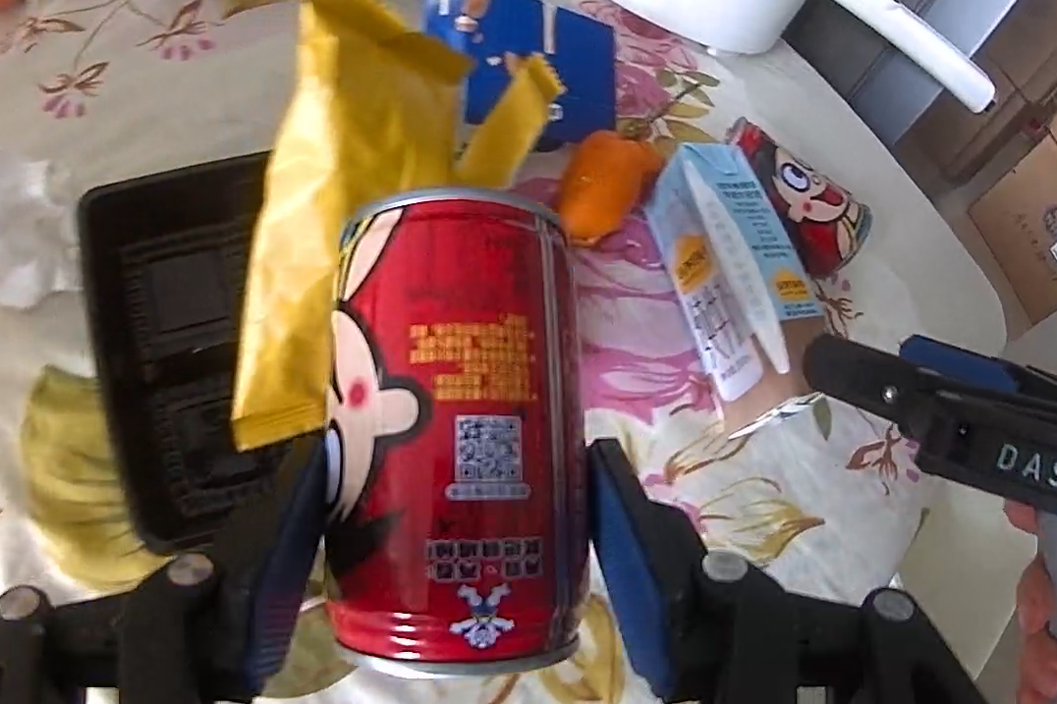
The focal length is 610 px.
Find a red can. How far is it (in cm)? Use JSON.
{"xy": [456, 421], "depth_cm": 9.5}
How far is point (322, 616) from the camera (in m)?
0.168
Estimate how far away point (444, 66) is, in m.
0.178
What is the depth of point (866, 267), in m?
0.308
